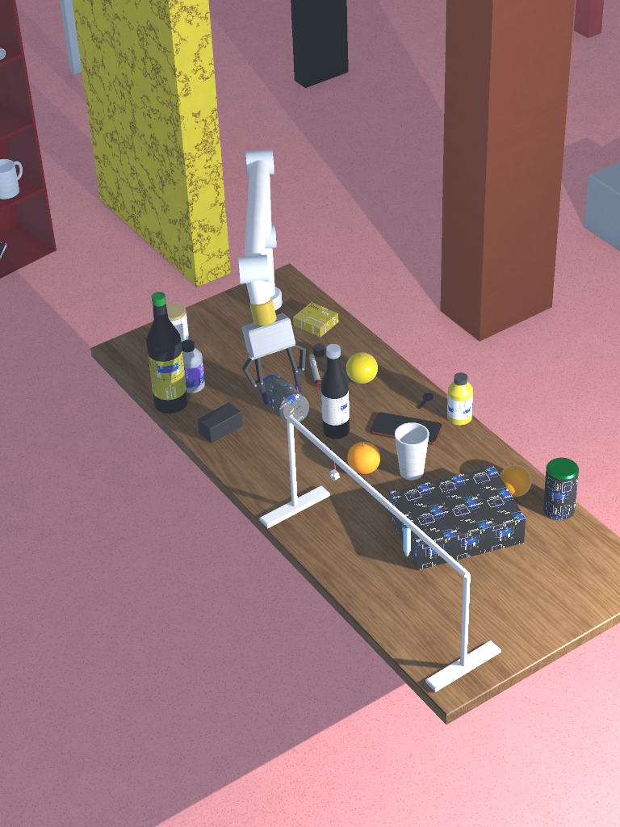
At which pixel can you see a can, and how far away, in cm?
(560,489), 335.4 cm

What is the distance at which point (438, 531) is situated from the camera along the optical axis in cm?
330.3

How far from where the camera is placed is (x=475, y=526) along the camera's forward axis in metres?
3.31

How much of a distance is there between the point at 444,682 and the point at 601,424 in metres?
1.77

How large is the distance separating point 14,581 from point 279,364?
3.285 feet

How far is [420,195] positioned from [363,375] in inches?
79.15

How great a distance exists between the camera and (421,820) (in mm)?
3685

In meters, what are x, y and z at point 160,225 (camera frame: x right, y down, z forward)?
(-0.482, -0.604, 5.306)

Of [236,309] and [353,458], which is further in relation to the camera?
[236,309]

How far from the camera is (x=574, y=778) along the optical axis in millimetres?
3757

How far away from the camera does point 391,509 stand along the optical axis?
10.137 feet

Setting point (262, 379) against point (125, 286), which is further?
point (125, 286)

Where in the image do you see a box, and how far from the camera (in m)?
(459, 516), 3.334 m

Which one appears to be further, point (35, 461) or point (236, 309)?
point (35, 461)

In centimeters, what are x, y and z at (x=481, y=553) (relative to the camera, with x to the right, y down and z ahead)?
(34.9, 28.5, 334.8)

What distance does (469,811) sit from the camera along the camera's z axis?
12.141 feet

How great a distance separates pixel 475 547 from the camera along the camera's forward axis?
3.33 m

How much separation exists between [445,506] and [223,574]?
108.2 cm

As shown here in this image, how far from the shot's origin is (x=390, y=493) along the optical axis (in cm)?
339.4
